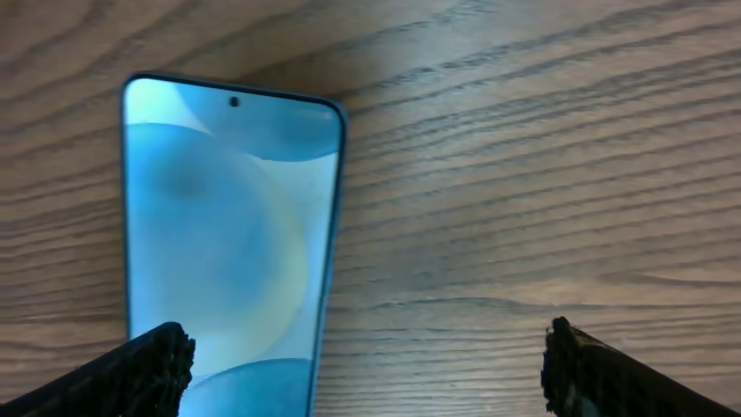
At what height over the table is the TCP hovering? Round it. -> The tool tip's height over the table is 6 cm.
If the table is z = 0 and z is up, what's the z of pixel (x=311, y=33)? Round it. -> Pixel (x=311, y=33) is 0 cm above the table.
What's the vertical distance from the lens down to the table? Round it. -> The camera is 14 cm above the table.
